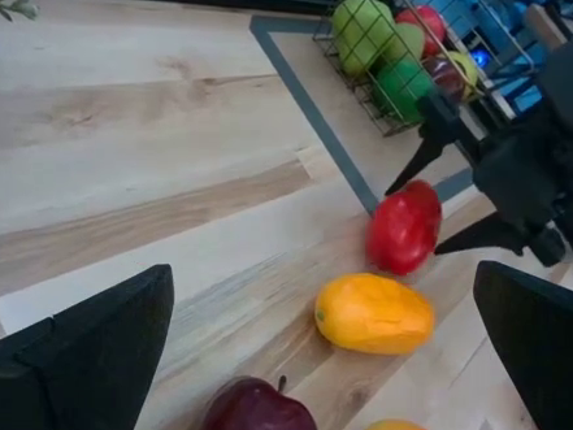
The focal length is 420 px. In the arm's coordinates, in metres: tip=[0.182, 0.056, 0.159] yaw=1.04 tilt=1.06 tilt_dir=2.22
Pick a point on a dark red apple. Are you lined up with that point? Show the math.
Dark red apple: pixel (251, 413)
Going straight down, the gripper lands at: (121, 393)
Error right in the image ≈ 0.051 m
Error up in the image ≈ -0.013 m
Image right, in the arm's axes = (cos(yaw), sin(yaw)) = (cos(1.04), sin(1.04)) = (0.506, 0.862)
Image up, in the arm's axes = (-sin(yaw), cos(yaw)) = (-0.862, 0.506)
Move = error right × image right + error up × image up = 0.051 × (0.506, 0.862) + (-0.013) × (-0.862, 0.506) = (0.037, 0.037) m
New position = tip + move = (0.182, 0.056) + (0.037, 0.037) = (0.219, 0.093) m
Distance to move = √(0.037² + 0.037²) = 0.052 m
Lined up (within 0.02 m)? 0.052 ≥ 0.02, so no
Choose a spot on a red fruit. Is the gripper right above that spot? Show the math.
Red fruit: pixel (404, 226)
Going straight down, the gripper lands at: (121, 393)
Error right in the image ≈ 0.193 m
Error up in the image ≈ 0.145 m
Image right, in the arm's axes = (cos(yaw), sin(yaw)) = (cos(1.04), sin(1.04)) = (0.506, 0.862)
Image up, in the arm's axes = (-sin(yaw), cos(yaw)) = (-0.862, 0.506)
Move = error right × image right + error up × image up = 0.193 × (0.506, 0.862) + 0.145 × (-0.862, 0.506) = (-0.027, 0.240) m
New position = tip + move = (0.182, 0.056) + (-0.027, 0.240) = (0.155, 0.296) m
Distance to move = √((-0.027)² + 0.240²) = 0.242 m
Lined up (within 0.02 m)? 0.242 ≥ 0.02, so no
